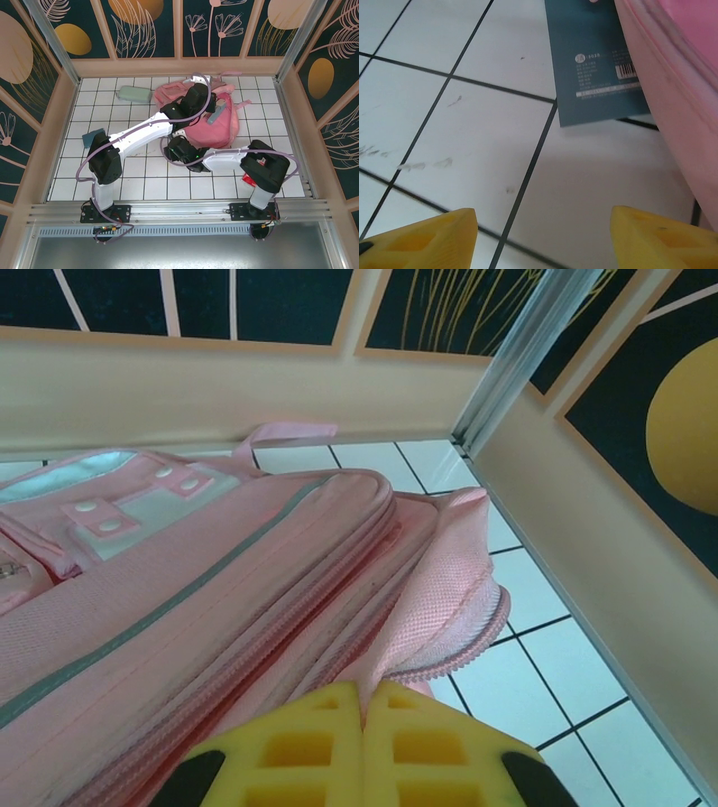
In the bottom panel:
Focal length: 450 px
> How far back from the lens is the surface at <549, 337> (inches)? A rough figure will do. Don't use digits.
twenty-two inches
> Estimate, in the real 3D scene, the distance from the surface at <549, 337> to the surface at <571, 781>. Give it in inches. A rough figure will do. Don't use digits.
twenty inches
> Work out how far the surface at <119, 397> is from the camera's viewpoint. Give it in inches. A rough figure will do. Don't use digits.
seventeen inches
